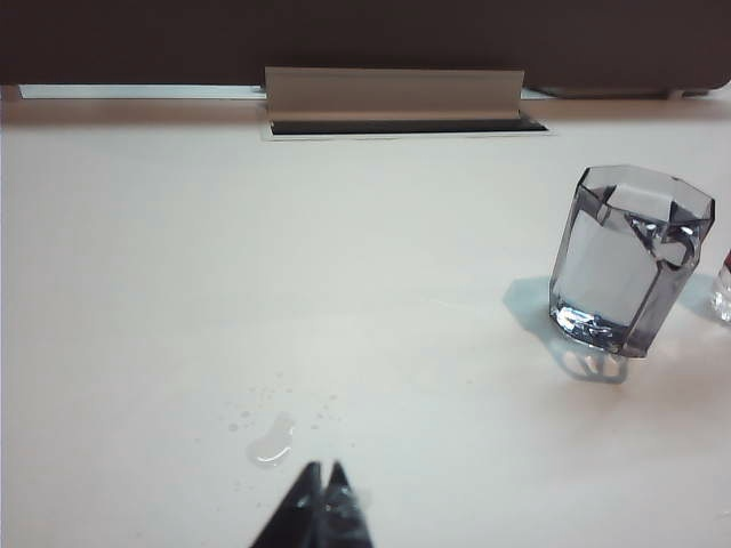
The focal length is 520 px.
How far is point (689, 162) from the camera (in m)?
0.666
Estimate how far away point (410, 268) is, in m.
0.416
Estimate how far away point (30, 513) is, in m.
0.231
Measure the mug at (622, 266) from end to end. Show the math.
Actual span ≈ 12.1 cm
Edge pixels: (595, 346), (656, 172)
Span in pixels = √((656 - 595)² + (346 - 172)²) = 184 px
